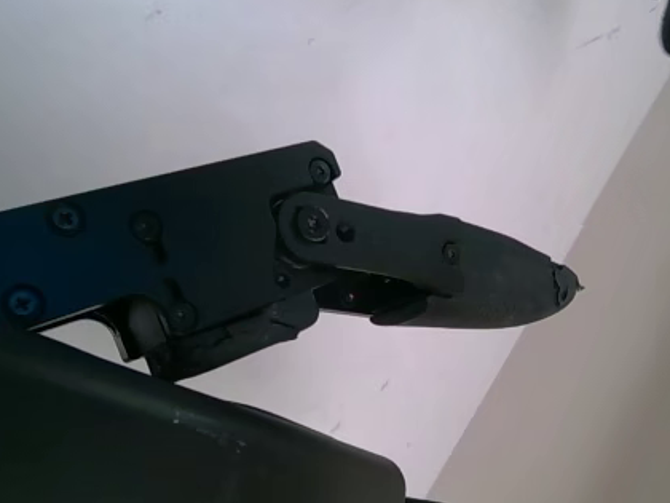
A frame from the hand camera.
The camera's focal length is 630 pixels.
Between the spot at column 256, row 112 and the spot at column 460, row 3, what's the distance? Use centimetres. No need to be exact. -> 17
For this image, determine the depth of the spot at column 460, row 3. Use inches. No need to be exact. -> 15
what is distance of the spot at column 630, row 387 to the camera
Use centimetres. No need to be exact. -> 67
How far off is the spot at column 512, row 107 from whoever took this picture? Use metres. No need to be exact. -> 0.48
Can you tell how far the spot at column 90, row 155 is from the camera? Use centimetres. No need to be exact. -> 24
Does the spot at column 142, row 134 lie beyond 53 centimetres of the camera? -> nope
